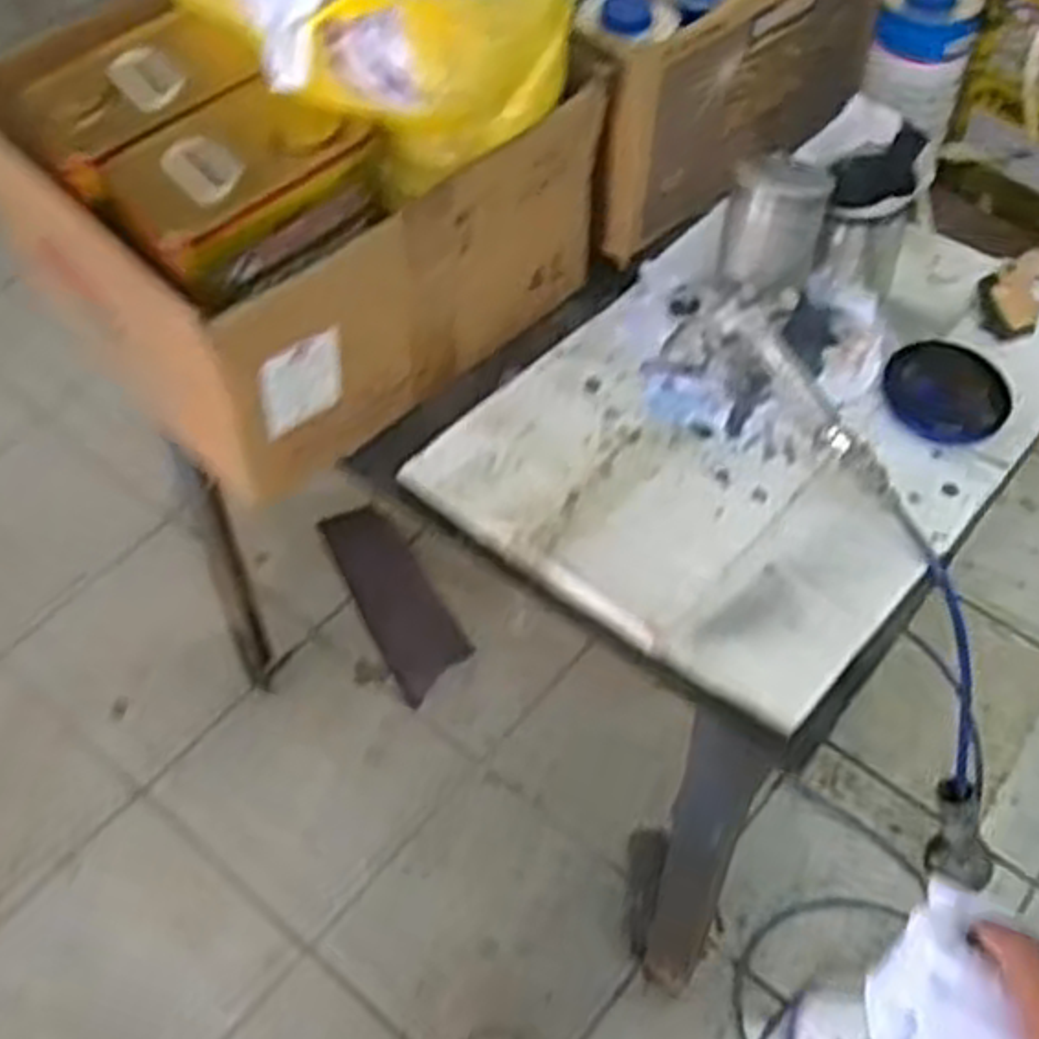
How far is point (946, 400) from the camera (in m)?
1.025
